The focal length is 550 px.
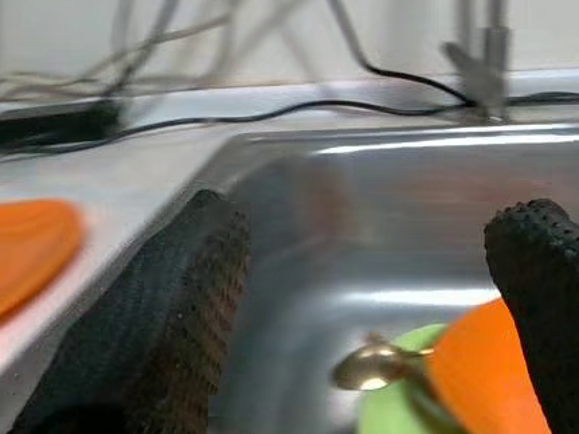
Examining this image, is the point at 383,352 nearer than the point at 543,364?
No

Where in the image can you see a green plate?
(398, 427)

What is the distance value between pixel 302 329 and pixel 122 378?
17.79 inches

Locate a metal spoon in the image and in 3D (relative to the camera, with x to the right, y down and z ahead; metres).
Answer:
(371,363), at (0.070, 0.122, 0.456)

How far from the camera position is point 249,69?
60.2 cm

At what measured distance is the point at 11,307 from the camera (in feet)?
0.95

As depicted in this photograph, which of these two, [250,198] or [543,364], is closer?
[543,364]

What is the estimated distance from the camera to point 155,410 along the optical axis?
6.5cm

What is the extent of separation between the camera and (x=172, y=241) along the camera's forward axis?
81 millimetres

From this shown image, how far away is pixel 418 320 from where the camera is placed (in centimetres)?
51.8

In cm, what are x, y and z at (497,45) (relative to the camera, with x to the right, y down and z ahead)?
(19.7, -16.2, 47.9)

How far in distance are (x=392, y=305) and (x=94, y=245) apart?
0.29 m

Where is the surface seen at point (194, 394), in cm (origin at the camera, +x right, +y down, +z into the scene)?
(-1.2, 2.3, 7.5)

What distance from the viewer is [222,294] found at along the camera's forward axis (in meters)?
0.09

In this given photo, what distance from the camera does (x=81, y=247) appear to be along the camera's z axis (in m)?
0.36

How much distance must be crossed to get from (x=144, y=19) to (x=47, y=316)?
396mm

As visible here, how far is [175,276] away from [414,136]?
0.45 meters

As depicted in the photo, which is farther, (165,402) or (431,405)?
(431,405)

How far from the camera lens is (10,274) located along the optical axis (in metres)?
0.31

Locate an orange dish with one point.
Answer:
[499,388]
